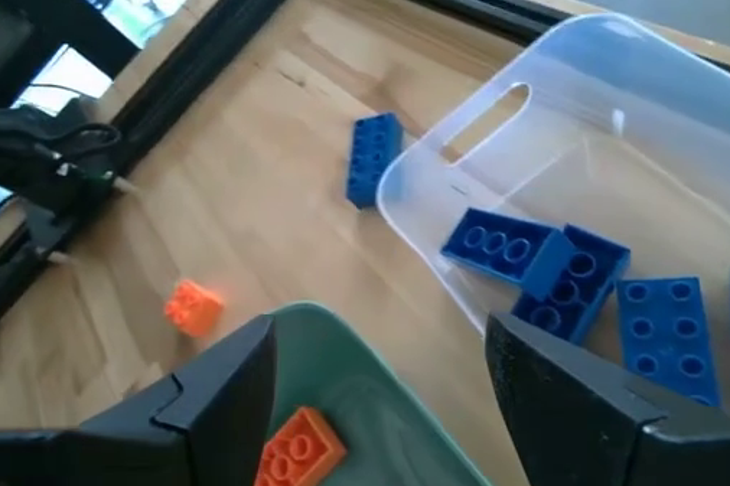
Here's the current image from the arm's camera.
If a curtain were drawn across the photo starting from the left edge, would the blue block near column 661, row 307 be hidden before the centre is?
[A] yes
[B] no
B
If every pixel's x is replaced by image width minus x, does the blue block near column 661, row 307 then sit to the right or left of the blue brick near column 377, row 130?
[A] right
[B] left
B
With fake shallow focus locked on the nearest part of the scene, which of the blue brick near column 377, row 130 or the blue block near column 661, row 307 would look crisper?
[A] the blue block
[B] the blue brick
A
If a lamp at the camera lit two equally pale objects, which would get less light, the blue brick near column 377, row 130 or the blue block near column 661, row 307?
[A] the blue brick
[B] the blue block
A
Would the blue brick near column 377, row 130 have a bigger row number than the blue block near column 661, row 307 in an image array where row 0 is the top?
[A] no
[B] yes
A
